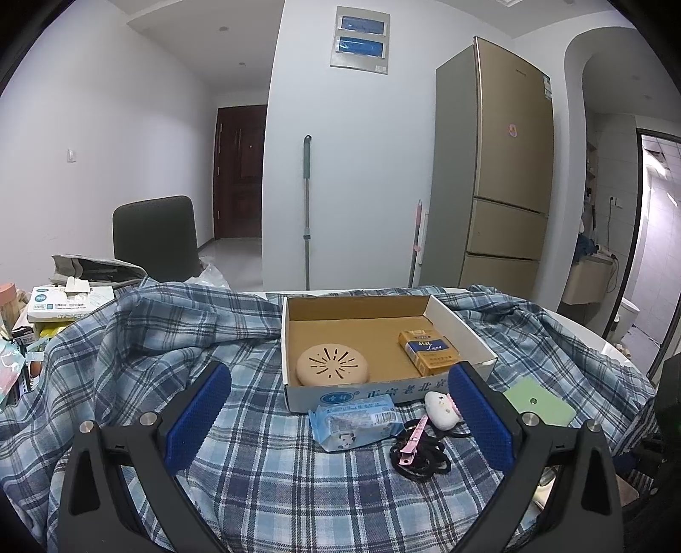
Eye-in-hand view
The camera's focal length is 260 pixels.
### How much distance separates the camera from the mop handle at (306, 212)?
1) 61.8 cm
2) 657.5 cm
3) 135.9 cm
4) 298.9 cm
3)

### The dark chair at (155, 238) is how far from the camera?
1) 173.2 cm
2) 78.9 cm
2)

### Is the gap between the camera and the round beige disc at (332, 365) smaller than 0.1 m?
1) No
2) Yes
1)

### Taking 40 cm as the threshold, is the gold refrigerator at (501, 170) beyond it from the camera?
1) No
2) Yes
2)

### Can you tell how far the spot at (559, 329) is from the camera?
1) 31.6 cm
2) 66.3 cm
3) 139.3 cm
1)

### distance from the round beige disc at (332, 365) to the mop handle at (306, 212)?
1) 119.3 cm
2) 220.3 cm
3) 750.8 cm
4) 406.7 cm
1)

